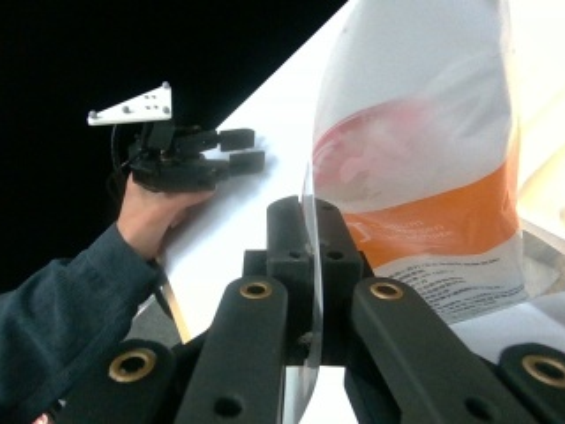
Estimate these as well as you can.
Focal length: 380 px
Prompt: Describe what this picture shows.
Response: A black gripper in the foreground pinches the edge of a clear plastic bag with an orange band and printed text, while a person in a dark sleeve holds a second black gripper over a white surface.

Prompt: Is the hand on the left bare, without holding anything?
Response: No, the hand is holding a black gripper device.

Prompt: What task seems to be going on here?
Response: Someone seems to be handling a plastic bag with a pair of hand-held grippers, perhaps to open it or hold it up.

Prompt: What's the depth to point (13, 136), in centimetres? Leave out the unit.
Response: 81.8

